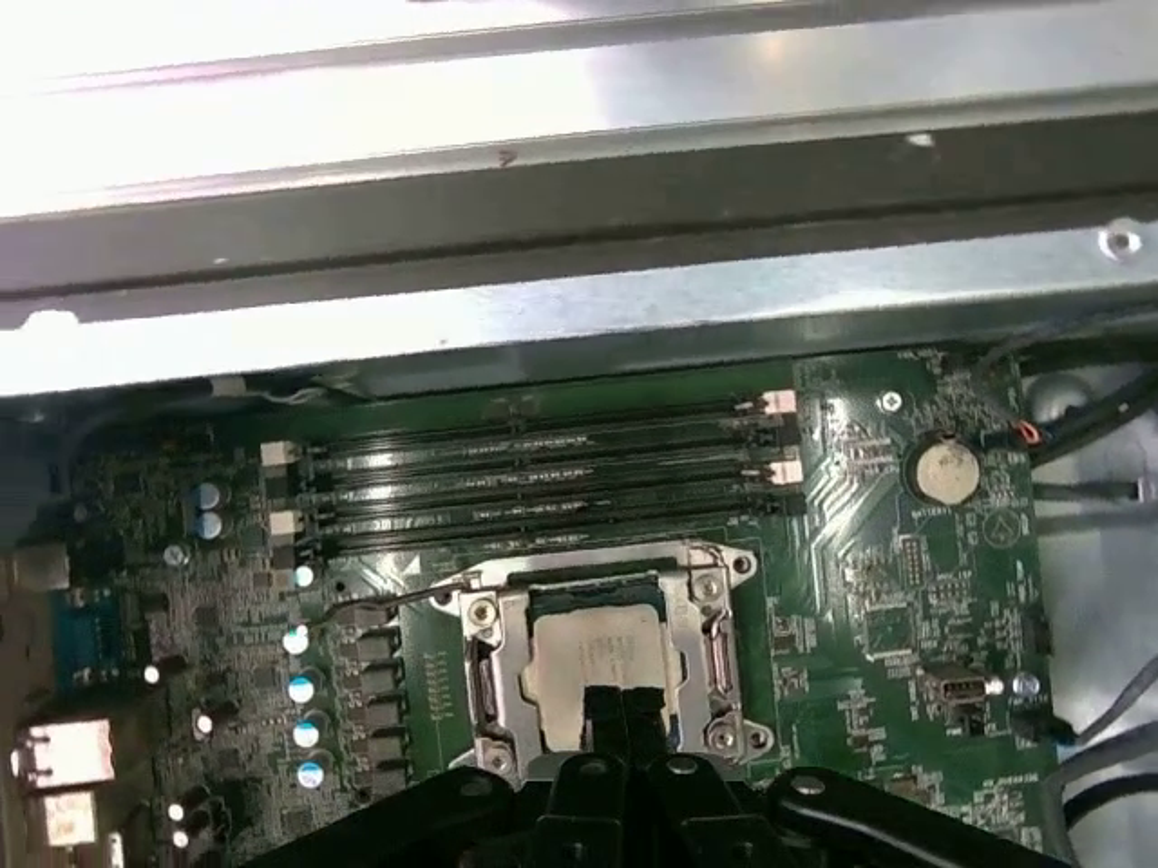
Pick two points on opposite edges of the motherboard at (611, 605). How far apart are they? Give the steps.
True size ~ 30.6 cm
Edges: (53, 617), (1039, 597)
Size in pixels = sqrt((1039 - 53)**2 + (617 - 597)**2) = 986 px
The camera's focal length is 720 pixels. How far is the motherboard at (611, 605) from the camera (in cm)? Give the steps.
Depth = focal length * true size / size in pixels = 720 * 30.6 / 986 = 22.3 cm
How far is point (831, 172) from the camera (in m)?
0.076
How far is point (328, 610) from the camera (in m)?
0.224
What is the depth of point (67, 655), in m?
0.213
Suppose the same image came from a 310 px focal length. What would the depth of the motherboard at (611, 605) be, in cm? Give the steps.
Depth = focal length * true size / size in pixels = 310 * 30.6 / 986 = 9.6 cm
